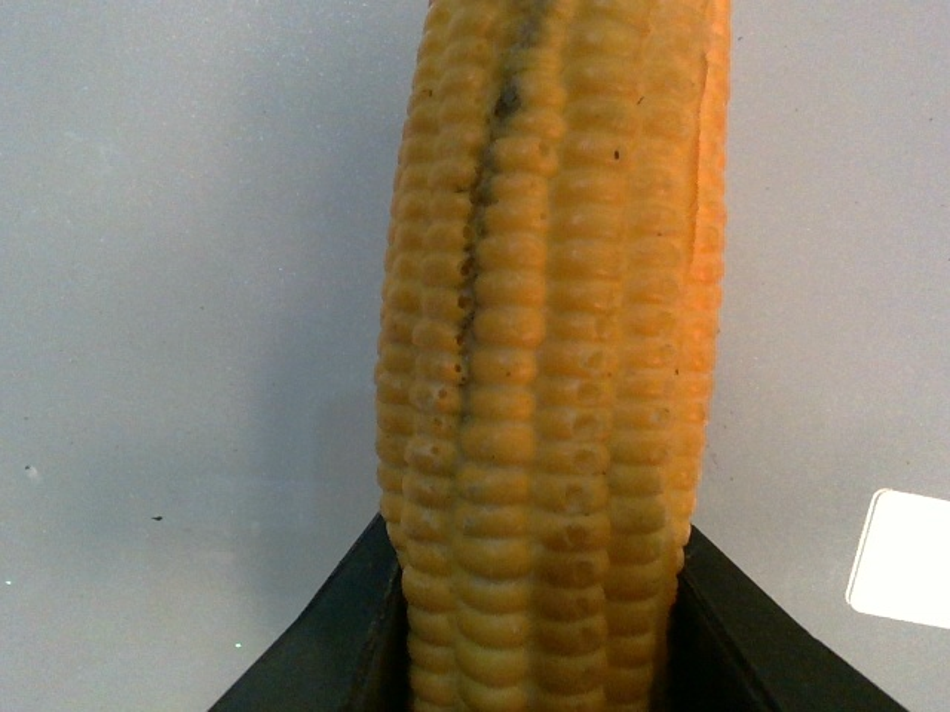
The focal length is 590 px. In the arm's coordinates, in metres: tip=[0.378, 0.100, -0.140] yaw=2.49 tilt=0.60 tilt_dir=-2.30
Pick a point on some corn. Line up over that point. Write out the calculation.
Corn: pixel (555, 245)
Going straight down, the gripper lands at: (521, 495)
Offset right in the picture: about -0.002 m
Offset up in the picture: about 0.032 m
Picture right, in the arm's axes = (cos(yaw), sin(yaw)) = (cos(2.49), sin(2.49)) = (-0.795, 0.606)
Picture up, in the arm's axes = (-sin(yaw), cos(yaw)) = (-0.606, -0.795)
Move = offset right * picture right + offset up * picture up = -0.002 * (-0.795, 0.606) + 0.032 * (-0.606, -0.795) = (-0.018, -0.027) m
Target = tip + move = (0.378, 0.100) + (-0.018, -0.027) = (0.360, 0.073) m
Distance to move = sqrt((-0.018)^2 + (-0.027)^2) = 0.032 m
Lined up to begin with (within 0.02 m)? 0.032 >= 0.02, so no
